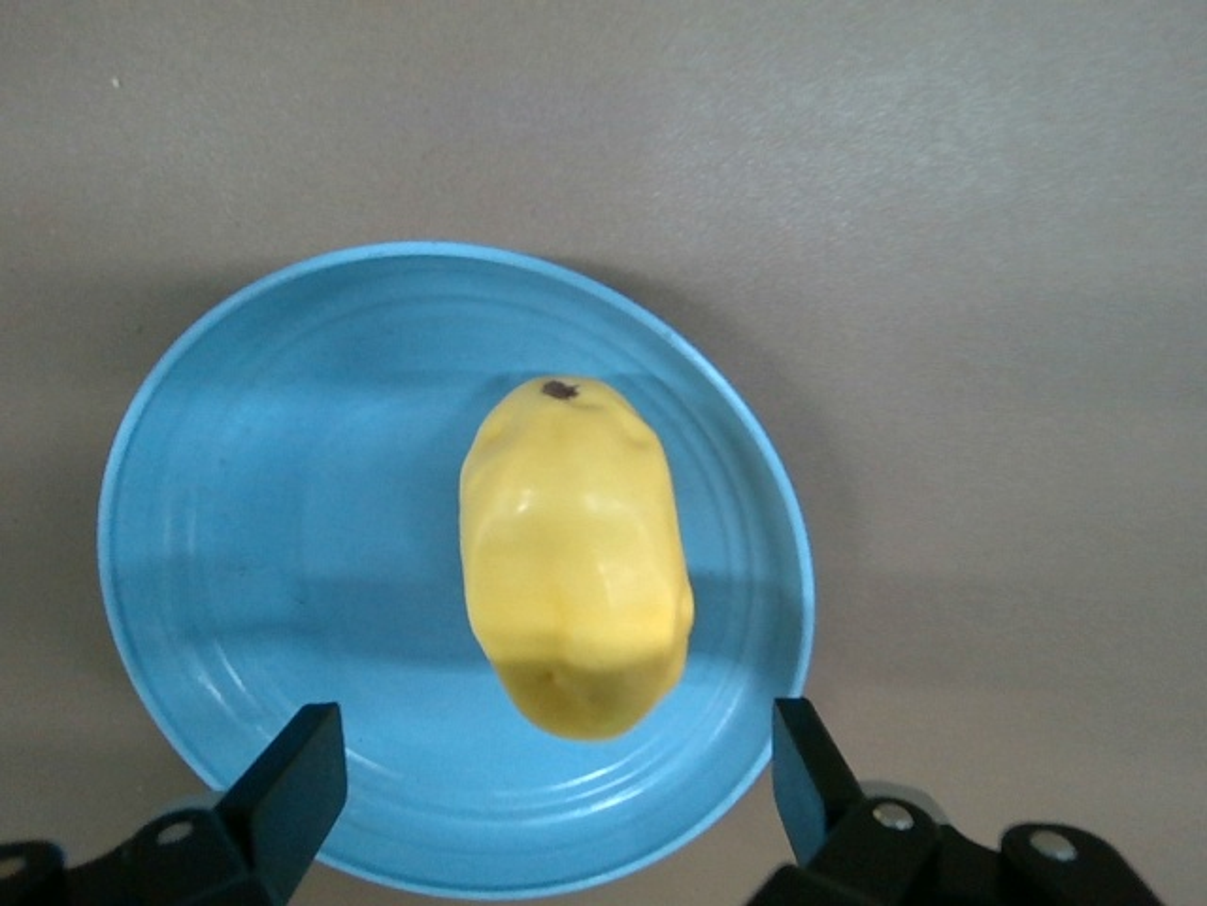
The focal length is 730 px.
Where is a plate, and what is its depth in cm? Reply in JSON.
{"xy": [278, 527], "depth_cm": 21.8}
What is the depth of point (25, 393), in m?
0.218
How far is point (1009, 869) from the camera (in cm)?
9.8
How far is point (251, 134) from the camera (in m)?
0.192
